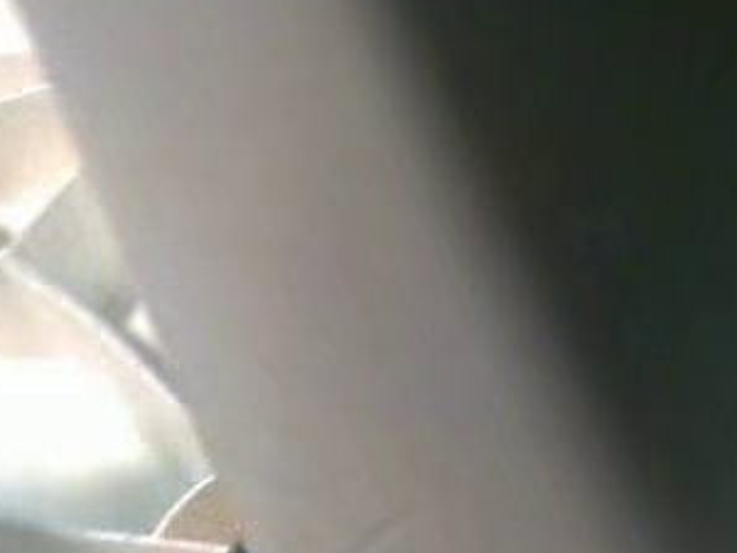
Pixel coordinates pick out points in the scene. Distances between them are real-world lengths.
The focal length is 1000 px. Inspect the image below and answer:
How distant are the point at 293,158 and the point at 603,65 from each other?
0.052ft

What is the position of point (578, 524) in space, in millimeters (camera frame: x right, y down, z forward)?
(11, 13, 52)

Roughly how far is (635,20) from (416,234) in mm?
14

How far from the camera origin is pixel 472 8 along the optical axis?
43mm

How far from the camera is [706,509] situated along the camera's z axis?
0.050 meters

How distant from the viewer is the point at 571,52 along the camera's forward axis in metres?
0.042

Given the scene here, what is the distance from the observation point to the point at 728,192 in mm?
42

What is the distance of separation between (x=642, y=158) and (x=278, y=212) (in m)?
0.018

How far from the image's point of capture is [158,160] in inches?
2.12

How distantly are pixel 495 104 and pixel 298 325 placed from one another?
17 millimetres

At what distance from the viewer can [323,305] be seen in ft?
0.172

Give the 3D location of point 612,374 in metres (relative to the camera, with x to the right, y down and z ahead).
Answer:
(0.012, 0.005, 0.048)

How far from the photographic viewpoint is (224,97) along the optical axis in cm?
5.0

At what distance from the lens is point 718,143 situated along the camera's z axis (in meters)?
0.042

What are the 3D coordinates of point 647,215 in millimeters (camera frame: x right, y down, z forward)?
(13, -3, 44)

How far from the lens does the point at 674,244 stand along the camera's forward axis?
0.144ft
